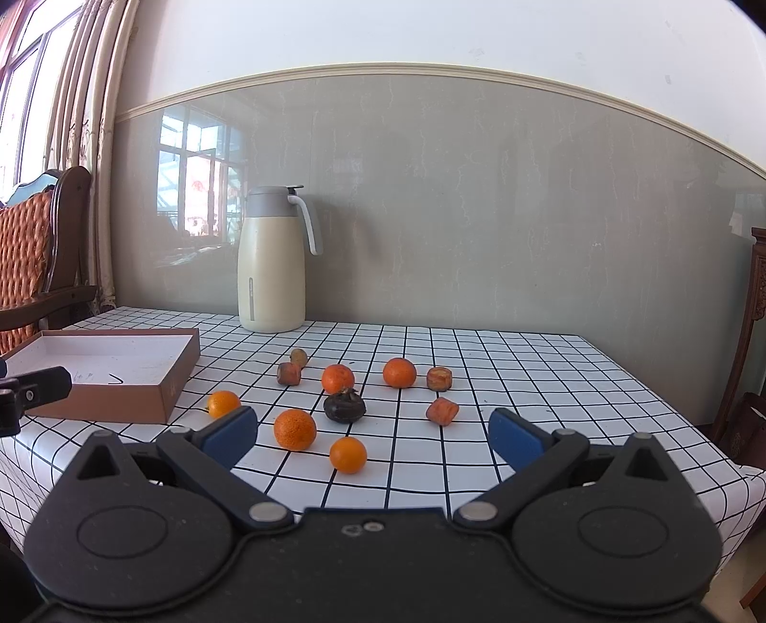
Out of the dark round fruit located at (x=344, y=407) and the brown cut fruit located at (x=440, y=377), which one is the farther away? the brown cut fruit
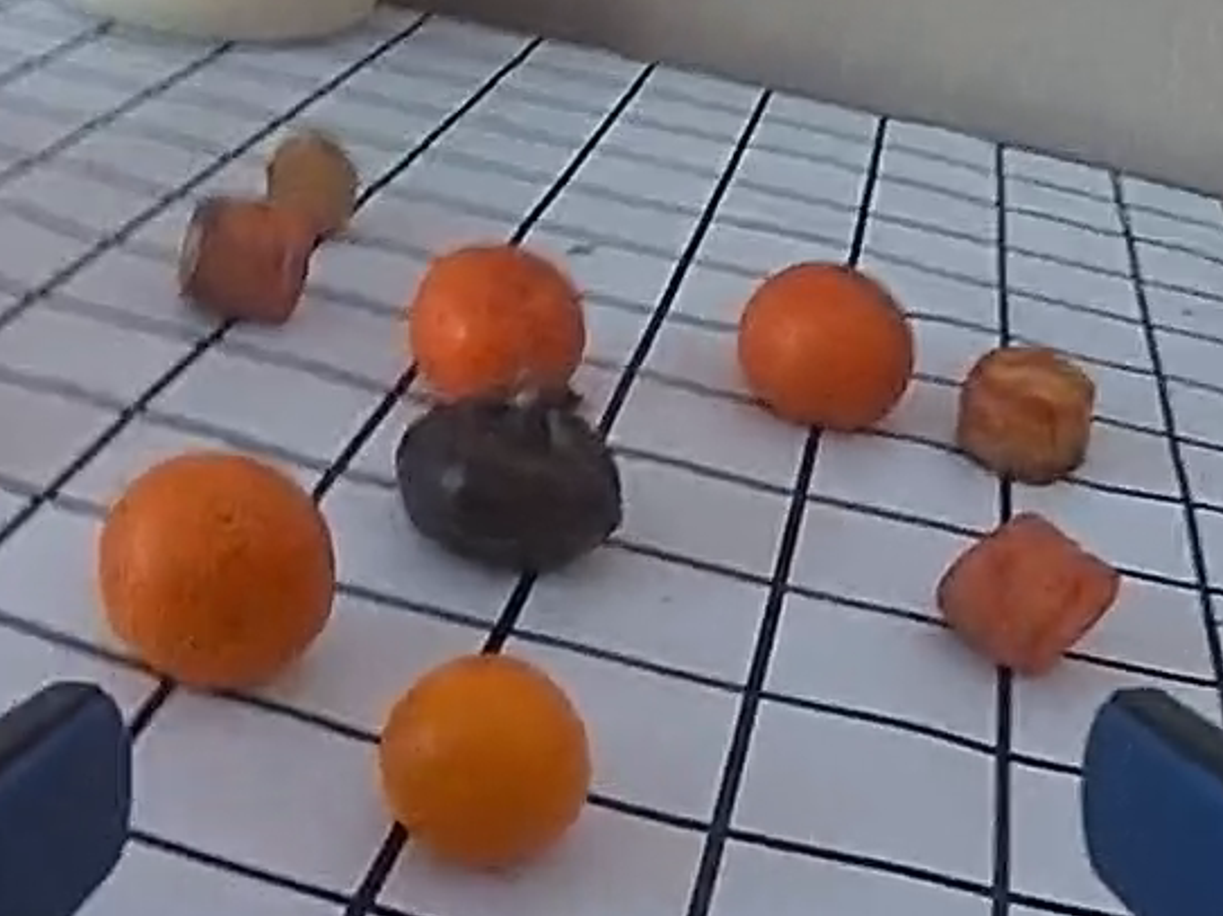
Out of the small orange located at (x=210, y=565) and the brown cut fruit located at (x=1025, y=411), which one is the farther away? the brown cut fruit
